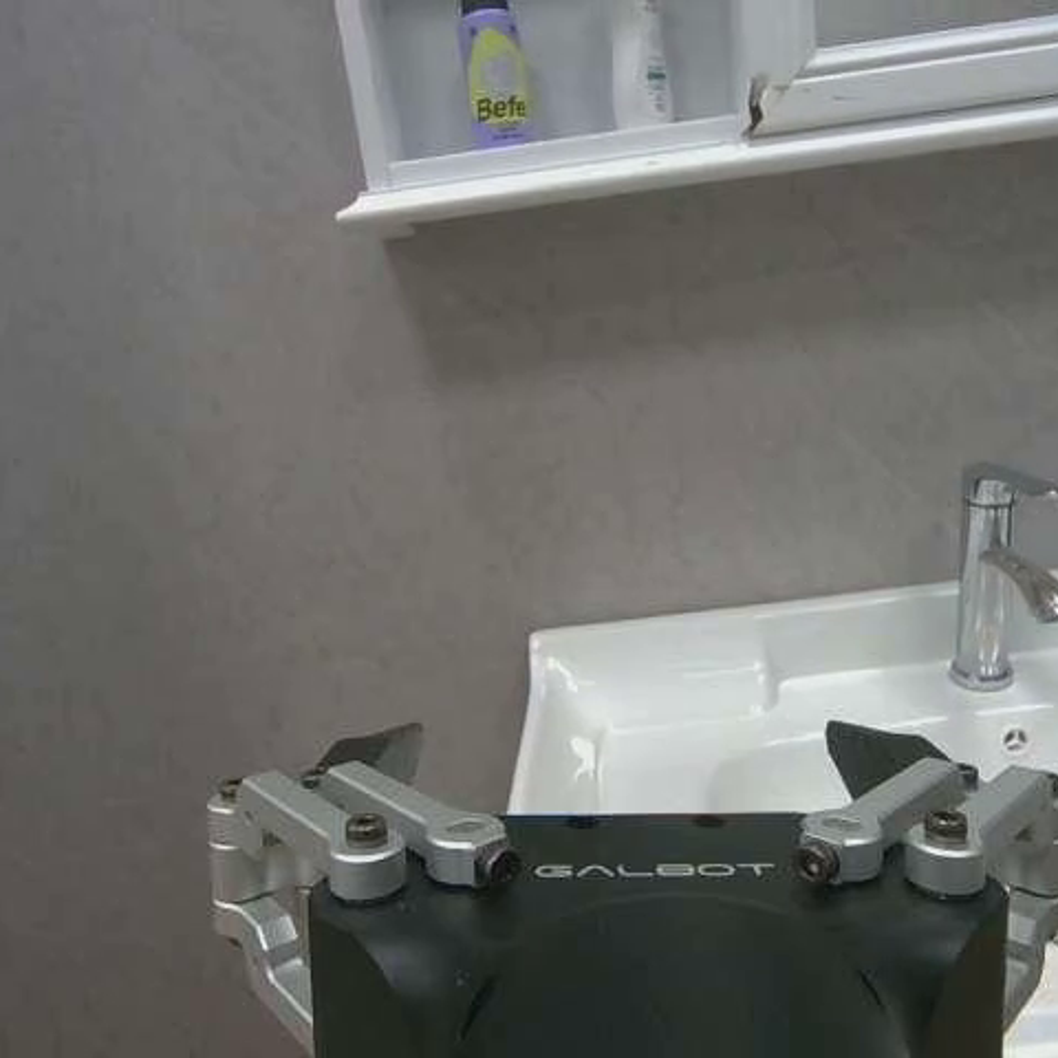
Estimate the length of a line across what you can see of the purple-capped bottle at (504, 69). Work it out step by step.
Actual span ~ 4.3 cm
Endpoints: (467, 75), (526, 67)
Span in the image = sqrt((526 - 467)**2 + (75 - 67)**2) = 60 px
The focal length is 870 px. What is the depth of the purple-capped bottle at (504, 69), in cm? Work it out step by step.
Depth = focal length * actual span / span in the image = 870 * 4.3 / 60 = 62.4 cm
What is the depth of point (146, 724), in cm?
85.9
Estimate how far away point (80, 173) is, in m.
0.72
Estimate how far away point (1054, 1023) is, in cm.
38.2
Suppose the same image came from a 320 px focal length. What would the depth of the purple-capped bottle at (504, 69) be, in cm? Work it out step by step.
Depth = focal length * actual span / span in the image = 320 * 4.3 / 60 = 22.9 cm
